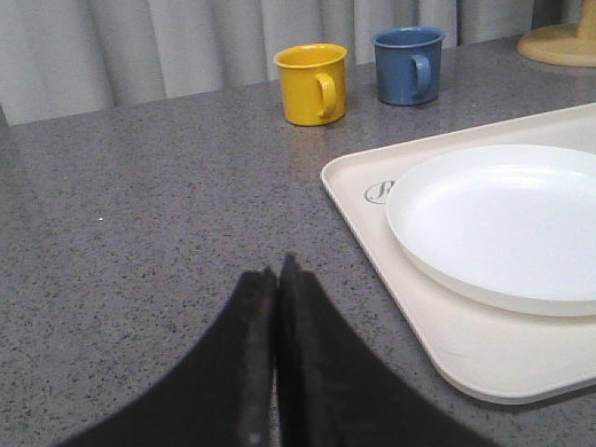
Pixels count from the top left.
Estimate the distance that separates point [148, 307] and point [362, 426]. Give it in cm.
31.9 centimeters
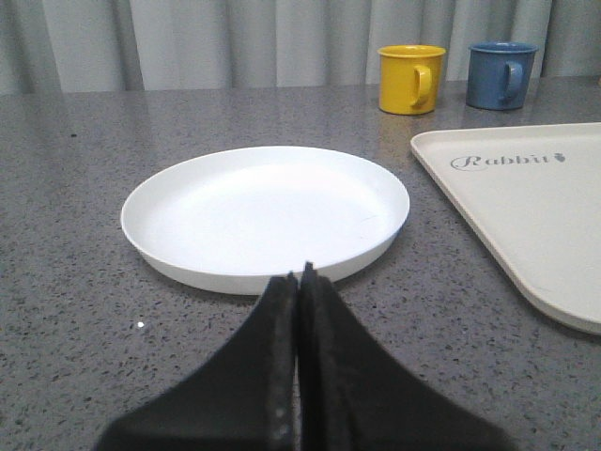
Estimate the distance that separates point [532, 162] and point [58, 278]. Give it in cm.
36.4 centimeters
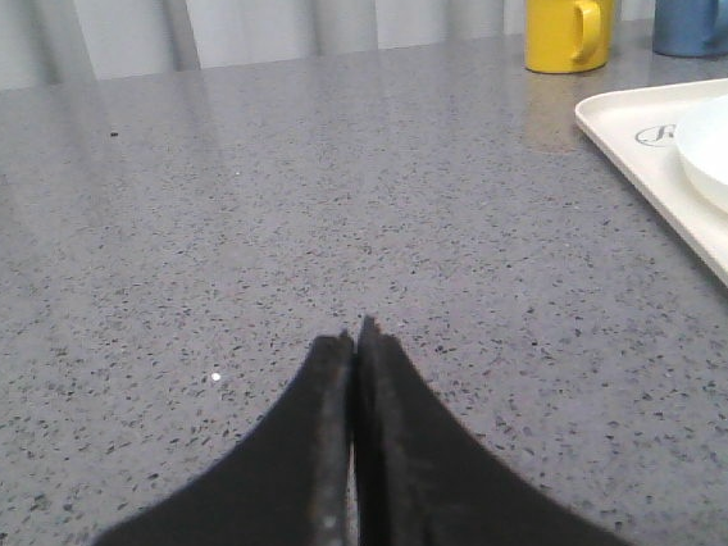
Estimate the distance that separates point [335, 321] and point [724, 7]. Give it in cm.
42.3 centimeters
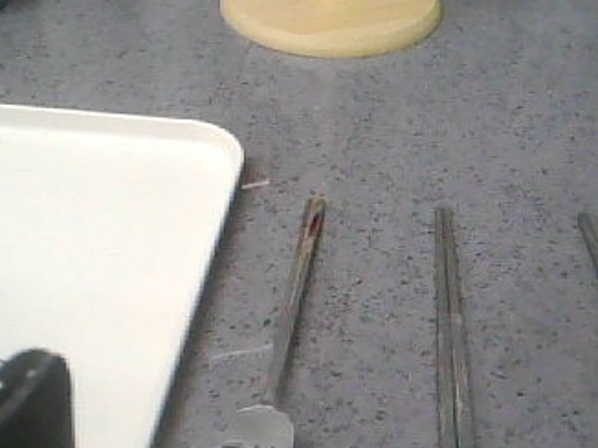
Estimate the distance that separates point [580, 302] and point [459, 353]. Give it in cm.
6.5 centimeters
